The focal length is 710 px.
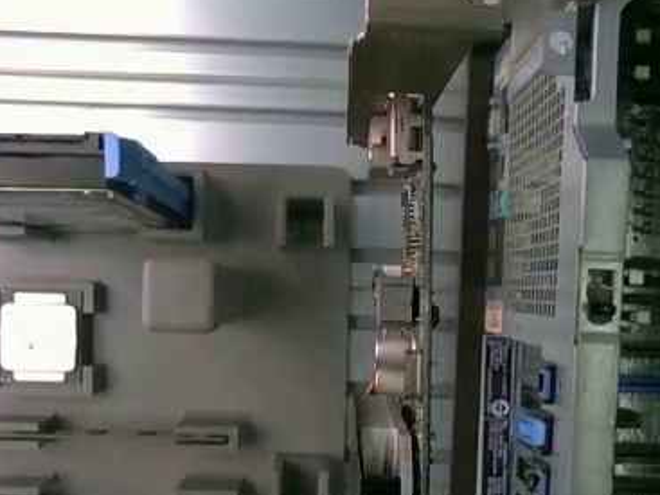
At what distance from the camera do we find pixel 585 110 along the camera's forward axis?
0.27 metres

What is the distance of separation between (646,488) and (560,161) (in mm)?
225

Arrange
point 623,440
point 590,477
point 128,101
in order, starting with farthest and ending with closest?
point 128,101 → point 623,440 → point 590,477

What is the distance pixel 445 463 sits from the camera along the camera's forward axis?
411 mm

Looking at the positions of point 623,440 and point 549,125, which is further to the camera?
point 623,440

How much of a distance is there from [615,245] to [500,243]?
122mm

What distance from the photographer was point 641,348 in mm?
398

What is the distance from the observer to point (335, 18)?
43.3 centimetres

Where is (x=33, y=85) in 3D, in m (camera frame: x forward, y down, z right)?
(0.433, -0.095, -0.175)

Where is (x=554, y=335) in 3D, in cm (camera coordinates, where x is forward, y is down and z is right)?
(27.6, 3.5, 8.9)

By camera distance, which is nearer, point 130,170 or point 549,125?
point 130,170

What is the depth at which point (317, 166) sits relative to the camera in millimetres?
423

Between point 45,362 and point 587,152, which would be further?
point 45,362

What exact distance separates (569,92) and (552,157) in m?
0.03

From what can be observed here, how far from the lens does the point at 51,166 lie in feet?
0.89

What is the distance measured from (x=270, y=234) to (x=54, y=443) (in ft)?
0.57

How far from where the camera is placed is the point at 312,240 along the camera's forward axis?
0.40 metres

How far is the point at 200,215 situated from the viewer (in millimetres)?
381

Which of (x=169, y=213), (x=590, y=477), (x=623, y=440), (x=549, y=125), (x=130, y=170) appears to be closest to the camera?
(x=590, y=477)

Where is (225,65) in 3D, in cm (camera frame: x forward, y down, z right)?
(43.2, -10.6, -6.1)

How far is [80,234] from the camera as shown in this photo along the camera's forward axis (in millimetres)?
416

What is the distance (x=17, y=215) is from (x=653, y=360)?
35.0 cm

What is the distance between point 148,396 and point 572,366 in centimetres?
25.6
